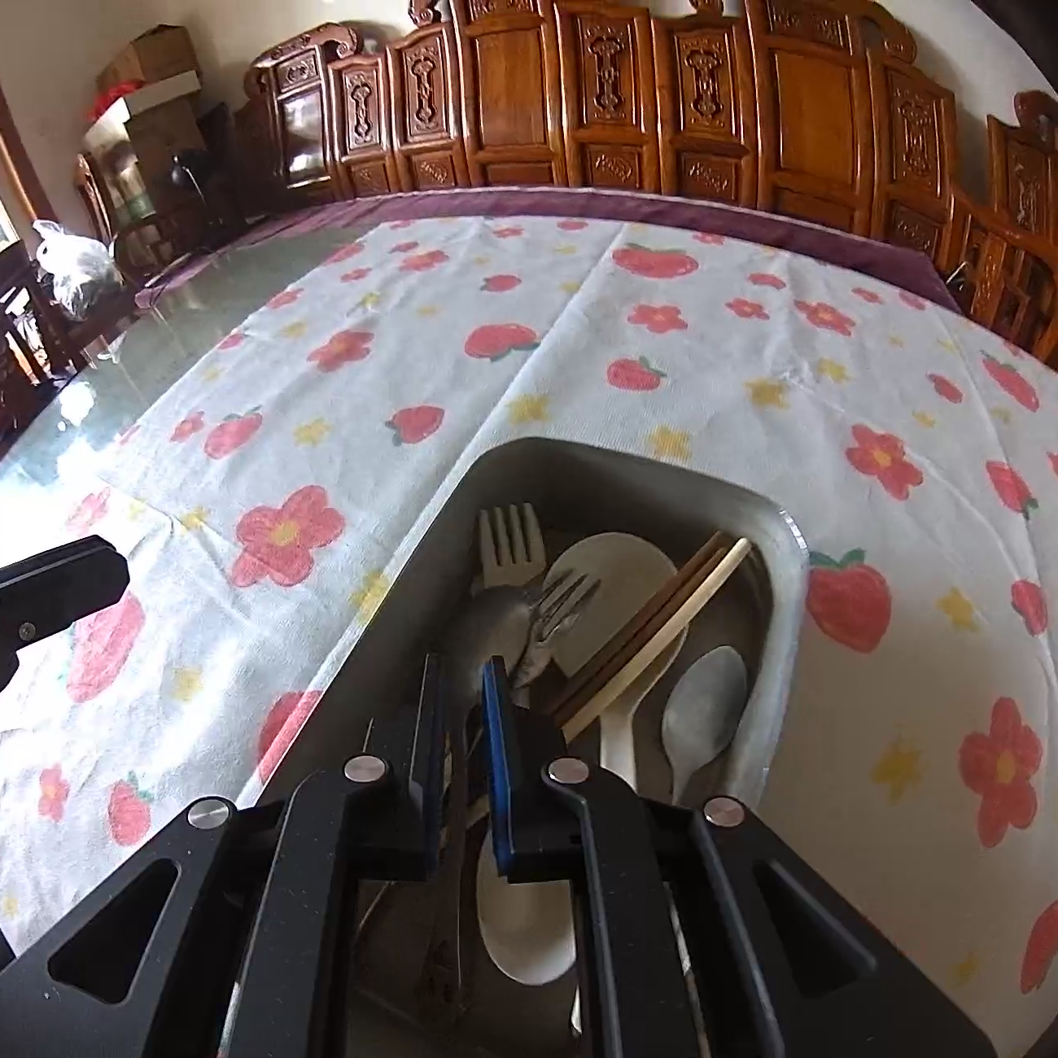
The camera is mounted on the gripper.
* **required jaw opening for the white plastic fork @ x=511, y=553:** 2.4 centimetres.
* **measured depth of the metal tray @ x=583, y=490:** 18.4 centimetres.
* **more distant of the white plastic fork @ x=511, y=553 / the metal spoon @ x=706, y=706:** The white plastic fork.
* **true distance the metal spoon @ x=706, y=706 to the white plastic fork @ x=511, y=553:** 9.1 centimetres.
